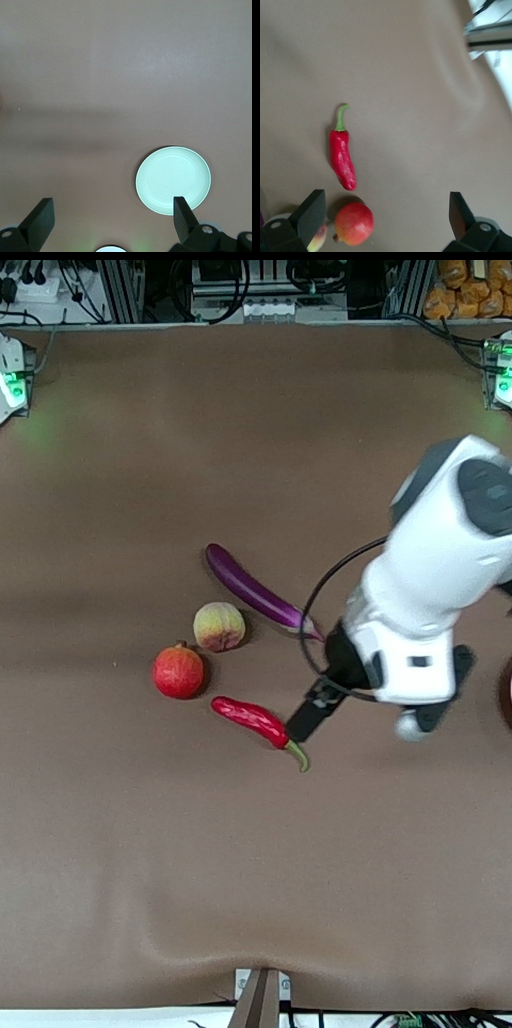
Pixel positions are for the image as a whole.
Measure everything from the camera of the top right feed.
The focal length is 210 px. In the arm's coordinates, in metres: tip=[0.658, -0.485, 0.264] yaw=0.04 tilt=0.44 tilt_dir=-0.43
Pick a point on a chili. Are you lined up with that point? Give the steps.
Chili: pixel (343, 158)
Going straight down, the gripper lands at: (341, 123)
Gap right in the image ≈ -0.007 m
Gap up in the image ≈ -0.061 m
Image right, in the arm's axes = (cos(yaw), sin(yaw)) = (cos(0.04), sin(0.04)) = (0.999, 0.040)
Image up, in the arm's axes = (-sin(yaw), cos(yaw)) = (-0.040, 0.999)
Move = gap right × image right + gap up × image up = -0.007 × (0.999, 0.040) + (-0.061) × (-0.040, 0.999) = (-0.005, -0.061) m
Goal = tip + move = (0.658, -0.485) + (-0.005, -0.061) = (0.653, -0.546) m
Distance to move = √((-0.005)² + (-0.061)²) = 0.061 m
Lined up (within 0.02 m)? 0.061 ≥ 0.02, so no
